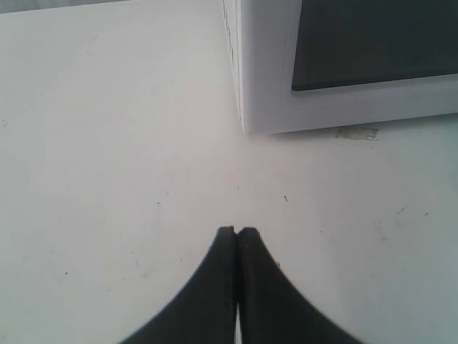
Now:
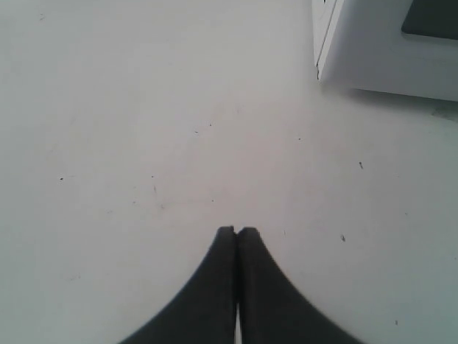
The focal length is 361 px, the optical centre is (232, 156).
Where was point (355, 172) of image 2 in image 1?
[282, 205]
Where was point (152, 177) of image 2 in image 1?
[133, 252]
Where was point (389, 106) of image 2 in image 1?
[303, 137]
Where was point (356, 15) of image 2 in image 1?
[255, 92]
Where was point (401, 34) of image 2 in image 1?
[291, 93]
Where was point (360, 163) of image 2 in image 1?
[285, 196]
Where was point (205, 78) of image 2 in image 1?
[156, 148]
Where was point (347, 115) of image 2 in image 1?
[271, 154]
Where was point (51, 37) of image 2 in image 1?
[20, 142]
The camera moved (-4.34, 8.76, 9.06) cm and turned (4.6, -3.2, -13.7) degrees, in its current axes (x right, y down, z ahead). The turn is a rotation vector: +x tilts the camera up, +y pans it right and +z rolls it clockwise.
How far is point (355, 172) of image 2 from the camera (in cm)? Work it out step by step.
Match in image 1: (282, 205)
Lens distortion: small
Without the rotation = (282, 205) rotated by (-4.6, 3.2, 13.7) degrees = (287, 248)
Parallax in y = 248 − 172 = 76 px
Pixels from centre = 248 − 156 = 92 px
Depth = (focal length × move down − pixels from centre × move ahead) / parallax = (361 × 8.76 − 92 × 9.06) / 76 = (3162.36 − 833.52) / 76 = 2328.84 / 76 = 30.6 cm
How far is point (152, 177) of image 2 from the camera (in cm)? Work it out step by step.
Match in image 1: (133, 252)
Lens distortion: small
Without the rotation = (133, 252) rotated by (-4.6, 3.2, 13.7) degrees = (129, 257)
Parallax in y = 257 − 177 = 80 px
Pixels from centre = 257 − 156 = 101 px
Depth = (focal length × move down − pixels from centre × move ahead) / parallax = (361 × 8.76 − 101 × 9.06) / 80 = (3162.36 − 915.06) / 80 = 2247.3 / 80 = 28.1 cm
